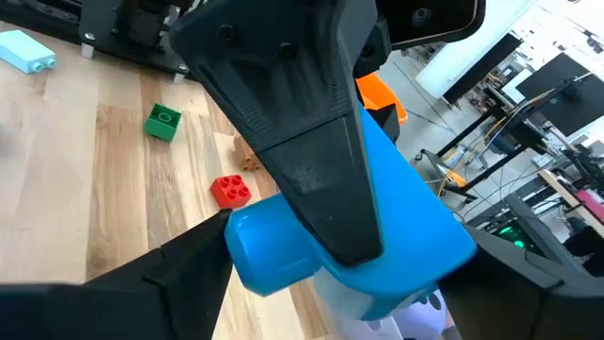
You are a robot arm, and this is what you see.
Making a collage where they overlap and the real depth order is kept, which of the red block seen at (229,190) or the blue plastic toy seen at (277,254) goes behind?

The red block.

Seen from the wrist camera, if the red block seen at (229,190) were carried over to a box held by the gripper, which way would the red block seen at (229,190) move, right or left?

Right.

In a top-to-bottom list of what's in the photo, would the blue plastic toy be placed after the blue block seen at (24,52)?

Yes.

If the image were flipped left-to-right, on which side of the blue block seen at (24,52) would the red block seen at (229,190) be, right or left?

Left.

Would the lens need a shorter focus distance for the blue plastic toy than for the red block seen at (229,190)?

Yes.

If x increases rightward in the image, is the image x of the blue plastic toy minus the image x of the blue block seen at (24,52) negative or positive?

Positive.

